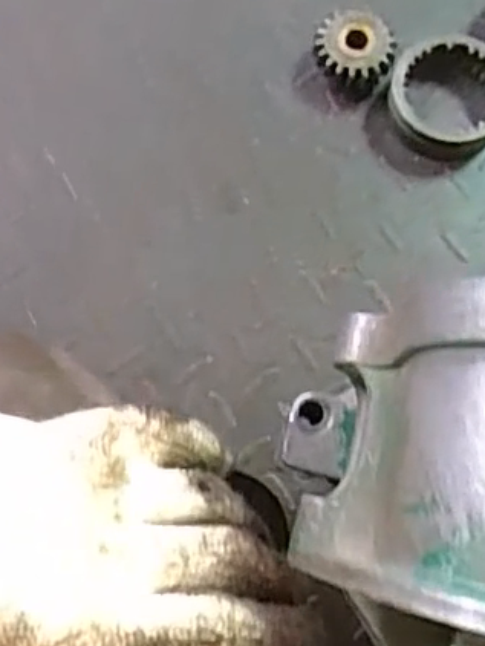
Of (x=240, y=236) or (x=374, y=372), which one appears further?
(x=240, y=236)

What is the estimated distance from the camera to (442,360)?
0.219m

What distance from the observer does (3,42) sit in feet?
1.747

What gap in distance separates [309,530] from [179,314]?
0.242m

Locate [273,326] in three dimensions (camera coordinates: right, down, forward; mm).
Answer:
(17, 3, 485)

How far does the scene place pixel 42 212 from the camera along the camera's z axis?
502 mm

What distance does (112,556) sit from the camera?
242mm

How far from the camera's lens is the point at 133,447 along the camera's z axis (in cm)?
26.5

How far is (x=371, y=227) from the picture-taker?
509mm

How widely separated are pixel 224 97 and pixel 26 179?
12.8cm

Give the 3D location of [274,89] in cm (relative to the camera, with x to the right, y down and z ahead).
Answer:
(1.9, -14.0, 52.5)

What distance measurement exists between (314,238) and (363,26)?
12.9 centimetres

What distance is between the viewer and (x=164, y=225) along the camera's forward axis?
50.0cm

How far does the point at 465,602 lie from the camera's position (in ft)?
0.629

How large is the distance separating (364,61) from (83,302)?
215mm

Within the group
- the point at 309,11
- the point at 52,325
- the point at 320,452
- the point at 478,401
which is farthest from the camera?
the point at 309,11

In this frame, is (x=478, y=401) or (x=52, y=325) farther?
(x=52, y=325)

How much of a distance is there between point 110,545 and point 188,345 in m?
0.243

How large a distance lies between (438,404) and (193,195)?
1.022ft

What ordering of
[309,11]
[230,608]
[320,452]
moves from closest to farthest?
[230,608] < [320,452] < [309,11]

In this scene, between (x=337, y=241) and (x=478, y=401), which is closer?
(x=478, y=401)

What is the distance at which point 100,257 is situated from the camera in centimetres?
49.7

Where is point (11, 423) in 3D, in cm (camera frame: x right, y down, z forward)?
(-7.5, 3.3, 27.3)
